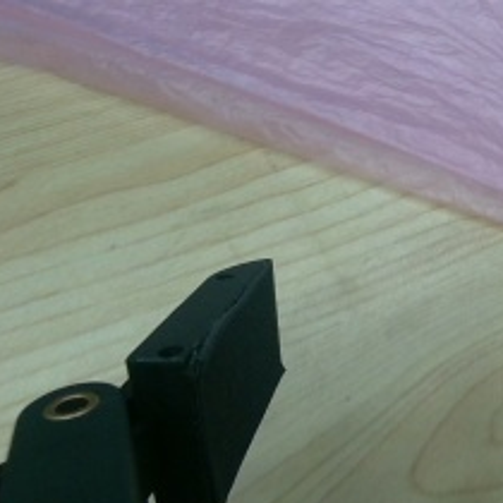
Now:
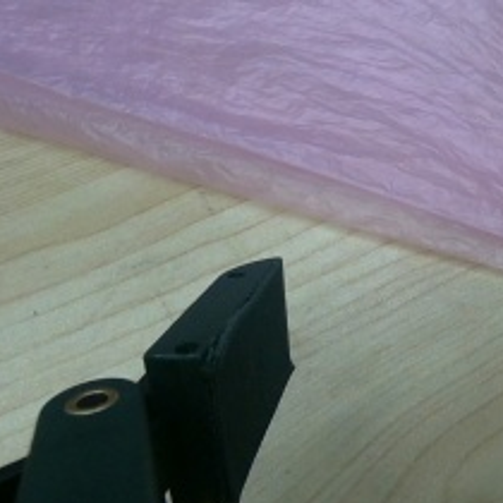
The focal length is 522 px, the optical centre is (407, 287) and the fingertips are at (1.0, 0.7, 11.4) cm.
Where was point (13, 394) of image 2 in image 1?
[94, 315]
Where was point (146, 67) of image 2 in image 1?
[216, 35]
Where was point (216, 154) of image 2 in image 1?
[283, 116]
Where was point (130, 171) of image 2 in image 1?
[200, 128]
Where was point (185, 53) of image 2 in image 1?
[251, 26]
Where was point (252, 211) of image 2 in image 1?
[314, 171]
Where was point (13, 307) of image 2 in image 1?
[92, 240]
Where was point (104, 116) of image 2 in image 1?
[179, 75]
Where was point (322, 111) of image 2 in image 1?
[379, 85]
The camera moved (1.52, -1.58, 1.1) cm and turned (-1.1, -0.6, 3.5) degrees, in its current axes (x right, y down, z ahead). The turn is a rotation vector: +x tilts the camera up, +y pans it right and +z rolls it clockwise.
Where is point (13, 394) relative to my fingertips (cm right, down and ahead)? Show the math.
Match in image 1: (94, 315)
Lens distortion: small
With the camera's turn undone = (94, 315) rotated by (1.1, 0.6, -3.5) degrees = (104, 324)
Disparity in x = 104 - 13 = 91 px
Pixels from centre = 104 - 407 = -303 px
Depth = (focal length · move right - pixels from centre · move ahead) / disparity = (522 · 1.52 - (-303) · 1.1) / 91 = (793.44 - (-333.3)) / 91 = 1126.74 / 91 = 12.4 cm
Right of the camera ≈ -9.5 cm
Down from the camera ≈ 2.6 cm
Offset = (right, down, depth) - fingertips = (-9.5, 2.6, 12.4) - (1.0, 0.7, 11.4) = (-10.5, 1.9, 1.0) cm
Between the fingers? no
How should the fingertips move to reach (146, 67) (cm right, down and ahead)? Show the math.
Match in image 1: (216, 35)
Lens distortion: small
With the camera's turn undone = (216, 35) rotated by (1.1, 0.6, -3.5) degrees = (205, 36)
Disparity in x = 205 - 146 = 59 px
Pixels from centre = 205 - 407 = -202 px
Depth = (focal length · move right - pixels from centre · move ahead) / disparity = (522 · 1.52 - (-202) · 1.1) / 59 = (793.44 - (-222.2)) / 59 = 1015.64 / 59 = 17.2 cm
Right of the camera = (x - centre x) · depth / focal length = (146 - 407) · 17.2 / 522 = -8.6 cm
Down from the camera = (y - centre y) · depth / focal length = (67 - 287) · 17.2 / 522 = -7.2 cm
Offset = (right, down, depth) - fingertips = (-8.6, -7.2, 17.2) - (1.0, 0.7, 11.4) = (-9.6, -7.9, 5.8) cm
Between the fingers? no
